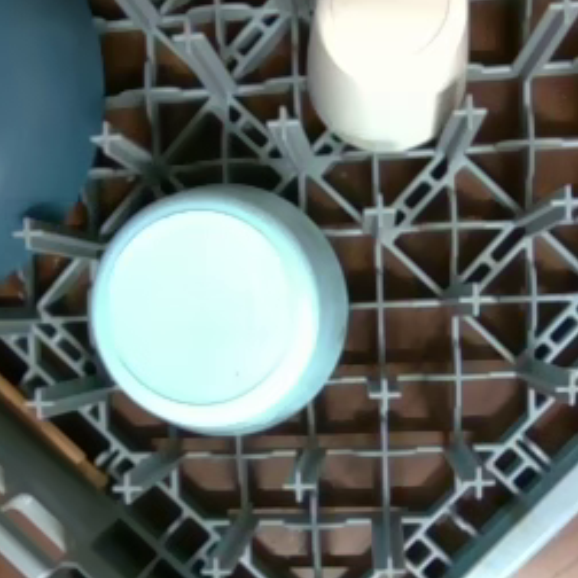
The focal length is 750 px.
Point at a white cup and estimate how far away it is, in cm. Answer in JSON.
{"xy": [386, 49], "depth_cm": 28.3}
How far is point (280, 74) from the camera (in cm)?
37.7
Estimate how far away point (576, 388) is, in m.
0.377
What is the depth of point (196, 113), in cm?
37.9
